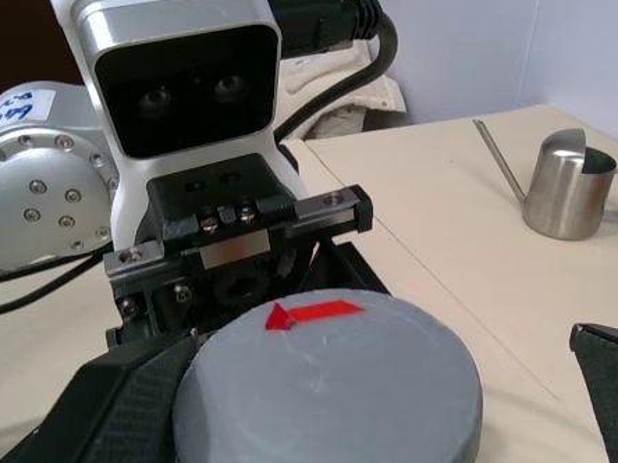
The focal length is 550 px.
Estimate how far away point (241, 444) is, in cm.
7.9
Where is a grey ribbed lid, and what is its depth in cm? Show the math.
Position in the image: (327, 434)
Edge pixels: (174, 422), (480, 422)
Size in the image = 480 − 174 = 306 px
Real size ≈ 4.7 cm
Distance = focal length × real size ÷ size in the image = 550 × 4.7 ÷ 306 = 8.4 cm
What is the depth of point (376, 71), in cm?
18.4
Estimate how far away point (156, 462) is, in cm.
8.0
